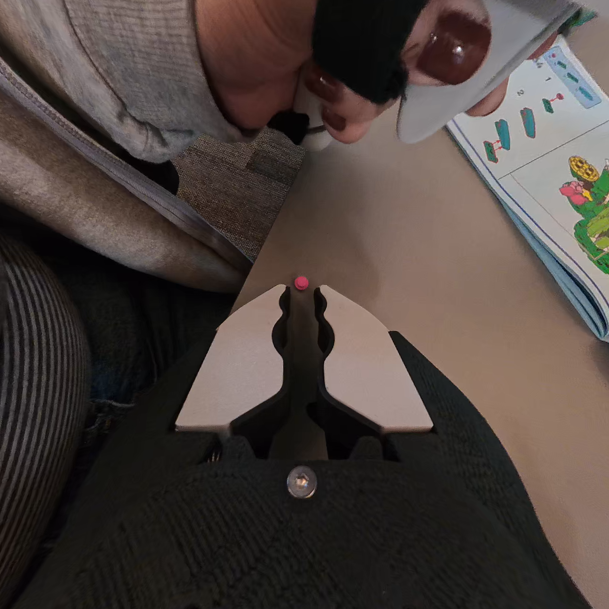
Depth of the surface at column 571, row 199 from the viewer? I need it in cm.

16.6 cm

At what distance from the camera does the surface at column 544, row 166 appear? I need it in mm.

173 mm

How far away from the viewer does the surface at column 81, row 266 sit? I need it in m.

0.215 m

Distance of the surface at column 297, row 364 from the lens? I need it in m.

0.142 m

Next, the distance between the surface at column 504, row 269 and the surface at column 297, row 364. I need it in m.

0.142 m

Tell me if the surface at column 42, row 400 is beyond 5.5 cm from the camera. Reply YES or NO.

YES

